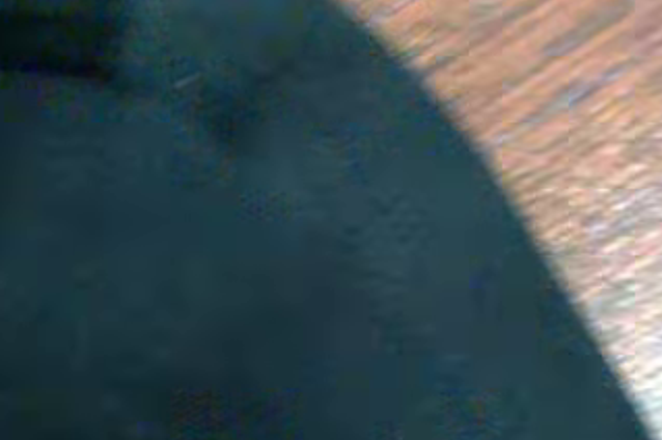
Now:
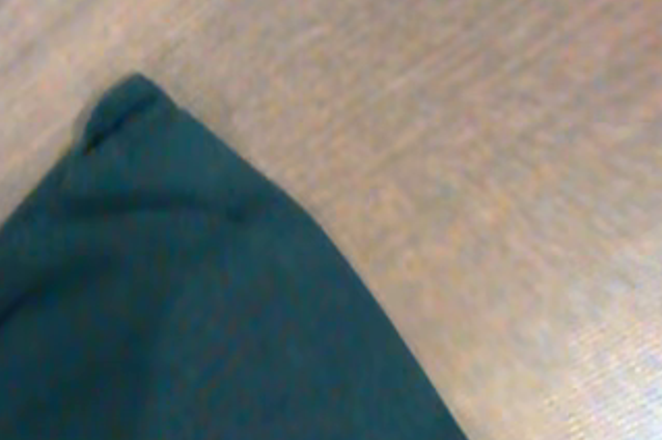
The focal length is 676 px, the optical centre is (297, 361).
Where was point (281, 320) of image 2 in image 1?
out of view
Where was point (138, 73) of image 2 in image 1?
out of view
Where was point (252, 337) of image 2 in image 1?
out of view
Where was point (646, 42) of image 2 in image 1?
out of view
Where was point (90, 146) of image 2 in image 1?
out of view
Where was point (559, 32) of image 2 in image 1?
out of view
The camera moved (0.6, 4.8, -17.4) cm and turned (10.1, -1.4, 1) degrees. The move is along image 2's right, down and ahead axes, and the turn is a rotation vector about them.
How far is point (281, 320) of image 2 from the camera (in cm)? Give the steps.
In image 1: out of view, so can't triangulate
Depth ≈ 26.7 cm
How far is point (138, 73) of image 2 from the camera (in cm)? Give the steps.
In image 1: out of view, so can't triangulate
Depth ≈ 28.1 cm
